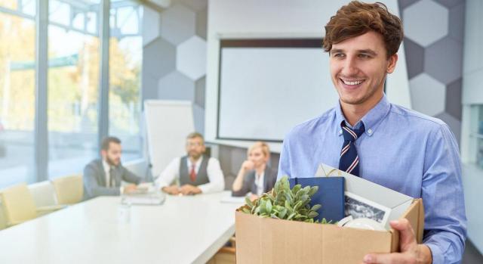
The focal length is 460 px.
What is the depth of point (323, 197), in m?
0.973
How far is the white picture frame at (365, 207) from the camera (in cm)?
94.9
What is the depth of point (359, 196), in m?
0.966
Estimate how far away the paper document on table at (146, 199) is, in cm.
353.7
